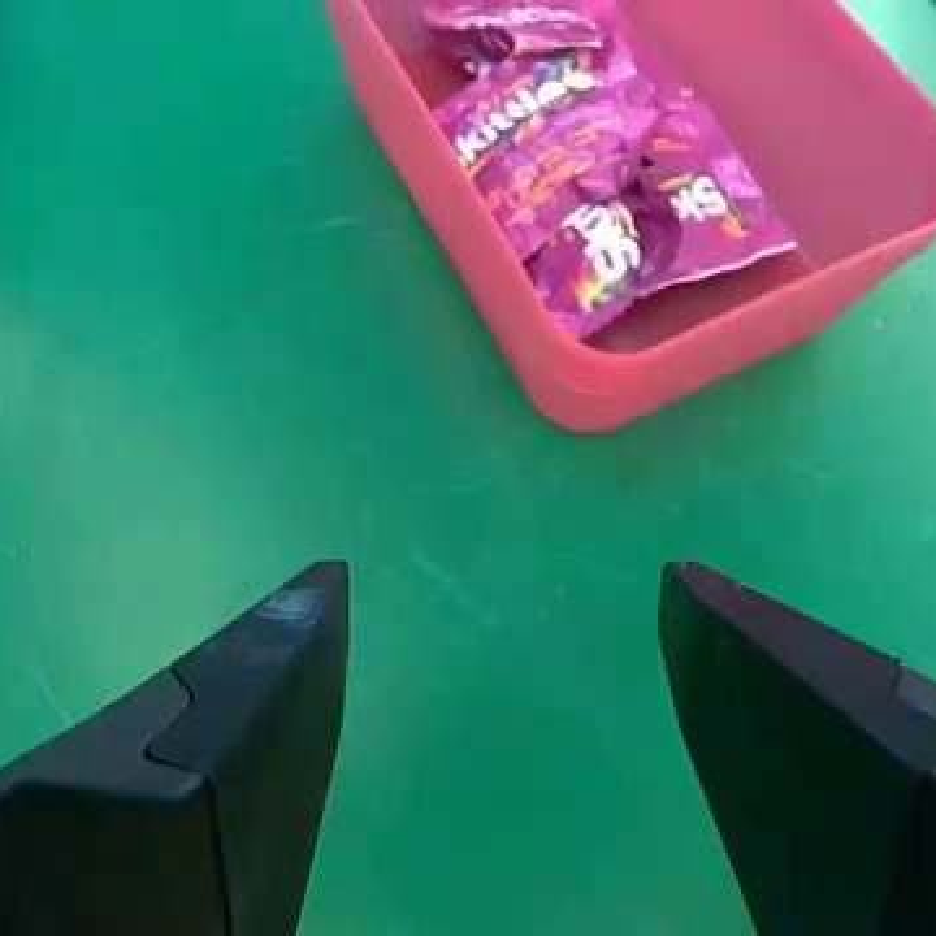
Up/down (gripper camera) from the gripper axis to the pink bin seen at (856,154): Up.
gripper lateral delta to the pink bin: Right 4.4 inches.
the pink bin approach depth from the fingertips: 6.6 inches.
